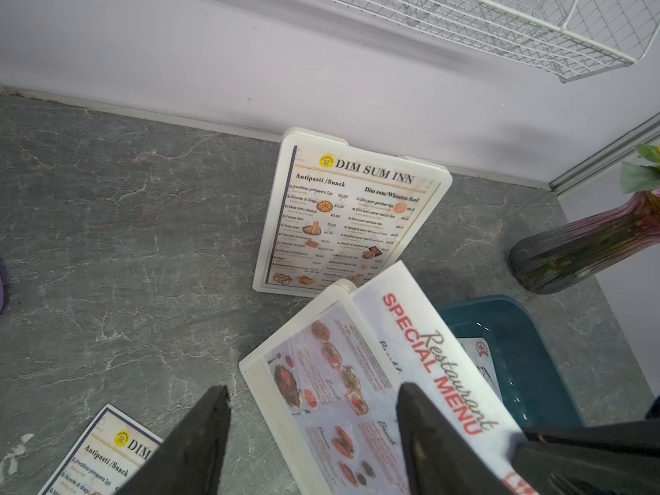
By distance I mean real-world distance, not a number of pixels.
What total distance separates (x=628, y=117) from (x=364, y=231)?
691mm

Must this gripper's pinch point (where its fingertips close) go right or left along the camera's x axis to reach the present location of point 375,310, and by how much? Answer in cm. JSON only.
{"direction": "right", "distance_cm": 3.6}

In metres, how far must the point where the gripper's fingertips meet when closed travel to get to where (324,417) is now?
0.165

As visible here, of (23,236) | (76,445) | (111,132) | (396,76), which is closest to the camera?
(76,445)

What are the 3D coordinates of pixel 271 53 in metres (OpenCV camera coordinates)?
(-0.087, -0.269, 0.402)

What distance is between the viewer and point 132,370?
0.963 feet

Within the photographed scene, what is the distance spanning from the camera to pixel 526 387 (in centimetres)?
44.3

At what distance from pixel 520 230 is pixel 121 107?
792 mm

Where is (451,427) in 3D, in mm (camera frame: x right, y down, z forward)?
(32, 44, 77)

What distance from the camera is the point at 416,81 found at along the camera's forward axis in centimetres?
47.7

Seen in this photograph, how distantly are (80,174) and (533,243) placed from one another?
0.749 m

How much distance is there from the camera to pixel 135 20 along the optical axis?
343 millimetres

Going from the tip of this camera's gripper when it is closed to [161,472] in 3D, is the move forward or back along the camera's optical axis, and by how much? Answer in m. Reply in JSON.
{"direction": "back", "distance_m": 0.038}

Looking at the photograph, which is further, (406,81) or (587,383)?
(587,383)

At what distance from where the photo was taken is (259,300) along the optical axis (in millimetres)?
376

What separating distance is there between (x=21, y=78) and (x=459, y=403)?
658 mm

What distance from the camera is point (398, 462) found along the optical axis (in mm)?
190

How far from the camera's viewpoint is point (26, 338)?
27.1 centimetres

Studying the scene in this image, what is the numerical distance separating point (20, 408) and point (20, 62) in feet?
1.437

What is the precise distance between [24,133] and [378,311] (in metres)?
0.521

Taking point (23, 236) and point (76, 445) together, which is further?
point (23, 236)

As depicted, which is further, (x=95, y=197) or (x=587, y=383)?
(x=587, y=383)

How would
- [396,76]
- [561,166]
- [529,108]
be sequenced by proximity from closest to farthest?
[396,76]
[529,108]
[561,166]

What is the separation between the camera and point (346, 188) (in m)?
0.272

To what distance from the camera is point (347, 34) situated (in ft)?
1.312

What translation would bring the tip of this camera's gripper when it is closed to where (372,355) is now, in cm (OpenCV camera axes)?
(3.5, 1.7, 9.0)

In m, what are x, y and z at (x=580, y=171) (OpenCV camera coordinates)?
(0.602, -0.173, 0.722)
